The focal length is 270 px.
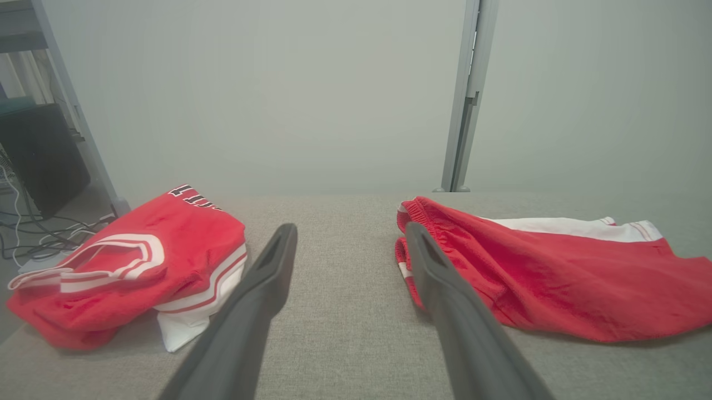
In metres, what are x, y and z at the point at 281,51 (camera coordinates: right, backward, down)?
(-0.173, -0.633, -0.333)

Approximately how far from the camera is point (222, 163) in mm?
745

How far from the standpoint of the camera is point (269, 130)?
0.712m

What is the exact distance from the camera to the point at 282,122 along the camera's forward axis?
0.704 meters

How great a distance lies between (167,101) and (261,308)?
78.4cm

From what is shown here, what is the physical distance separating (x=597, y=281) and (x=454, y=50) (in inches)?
23.79

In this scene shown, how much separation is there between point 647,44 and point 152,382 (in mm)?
1111

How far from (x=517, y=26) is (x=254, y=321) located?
81.3 centimetres

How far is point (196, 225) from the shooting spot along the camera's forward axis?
28.4cm

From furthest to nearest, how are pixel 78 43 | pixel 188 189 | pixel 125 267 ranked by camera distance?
pixel 78 43 > pixel 188 189 > pixel 125 267

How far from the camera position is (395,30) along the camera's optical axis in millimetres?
625

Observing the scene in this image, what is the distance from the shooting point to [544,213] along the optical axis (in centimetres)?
40.7

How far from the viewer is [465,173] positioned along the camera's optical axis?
0.803m

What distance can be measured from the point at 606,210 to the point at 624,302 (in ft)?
0.970

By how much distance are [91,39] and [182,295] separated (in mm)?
746

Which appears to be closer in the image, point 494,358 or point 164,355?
point 494,358

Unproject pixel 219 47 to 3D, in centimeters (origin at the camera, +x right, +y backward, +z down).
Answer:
(-31.2, -62.0, -34.0)

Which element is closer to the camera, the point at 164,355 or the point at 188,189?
the point at 164,355

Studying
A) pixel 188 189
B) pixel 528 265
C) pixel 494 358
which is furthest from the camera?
pixel 188 189

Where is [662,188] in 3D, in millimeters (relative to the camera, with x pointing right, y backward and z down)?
(972, -828, -23)

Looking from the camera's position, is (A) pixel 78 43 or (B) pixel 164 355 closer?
(B) pixel 164 355

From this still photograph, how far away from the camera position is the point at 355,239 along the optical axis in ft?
1.118

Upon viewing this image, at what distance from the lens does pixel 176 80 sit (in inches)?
25.38
